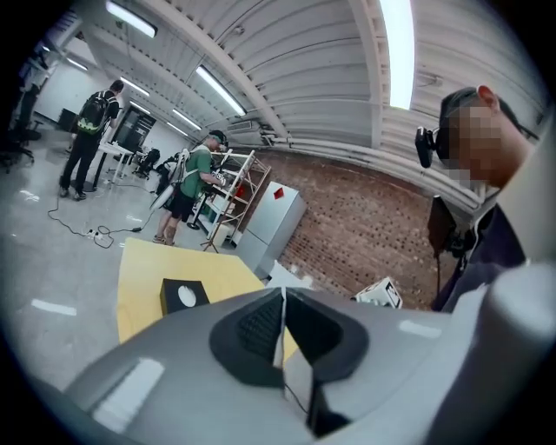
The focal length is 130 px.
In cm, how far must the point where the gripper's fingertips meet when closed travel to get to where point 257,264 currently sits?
178.8

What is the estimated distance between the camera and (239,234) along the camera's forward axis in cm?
284.5

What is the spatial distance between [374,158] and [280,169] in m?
1.858

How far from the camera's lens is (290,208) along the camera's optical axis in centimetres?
177.2

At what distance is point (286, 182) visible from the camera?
262.1 cm

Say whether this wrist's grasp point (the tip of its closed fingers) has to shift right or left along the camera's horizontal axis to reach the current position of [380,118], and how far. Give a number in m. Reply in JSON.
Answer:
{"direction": "right", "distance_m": 1.183}

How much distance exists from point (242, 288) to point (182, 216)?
1350 mm

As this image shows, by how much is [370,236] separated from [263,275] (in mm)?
1763

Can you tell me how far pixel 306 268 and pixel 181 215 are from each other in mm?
1913

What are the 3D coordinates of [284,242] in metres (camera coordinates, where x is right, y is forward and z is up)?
(0.046, 2.126, -0.322)

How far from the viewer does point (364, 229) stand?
5.713 ft

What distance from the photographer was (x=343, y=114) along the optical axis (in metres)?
1.530

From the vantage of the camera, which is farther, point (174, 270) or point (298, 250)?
point (298, 250)

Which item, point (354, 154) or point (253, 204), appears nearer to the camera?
point (354, 154)

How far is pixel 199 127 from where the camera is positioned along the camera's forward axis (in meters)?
3.601

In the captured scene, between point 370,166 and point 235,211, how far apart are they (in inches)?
112.87

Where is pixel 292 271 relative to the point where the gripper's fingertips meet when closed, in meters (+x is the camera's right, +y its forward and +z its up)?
(0.170, 2.010, -0.772)

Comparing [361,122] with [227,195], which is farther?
[227,195]

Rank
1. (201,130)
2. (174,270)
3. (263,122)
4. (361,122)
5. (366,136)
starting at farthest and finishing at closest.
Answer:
(201,130), (263,122), (366,136), (361,122), (174,270)

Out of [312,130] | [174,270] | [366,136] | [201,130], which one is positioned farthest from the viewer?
[201,130]

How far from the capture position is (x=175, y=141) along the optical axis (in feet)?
13.665

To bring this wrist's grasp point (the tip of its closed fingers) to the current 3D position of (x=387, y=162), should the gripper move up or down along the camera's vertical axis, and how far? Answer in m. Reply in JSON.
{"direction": "up", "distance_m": 0.914}

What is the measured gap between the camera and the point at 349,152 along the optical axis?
5.962 ft

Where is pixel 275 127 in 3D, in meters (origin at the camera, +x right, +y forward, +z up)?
(-0.124, 2.423, 2.010)

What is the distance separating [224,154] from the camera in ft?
9.755

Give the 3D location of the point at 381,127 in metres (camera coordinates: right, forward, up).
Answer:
(1.325, 1.262, 1.263)

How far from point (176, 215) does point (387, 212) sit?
280.6 cm
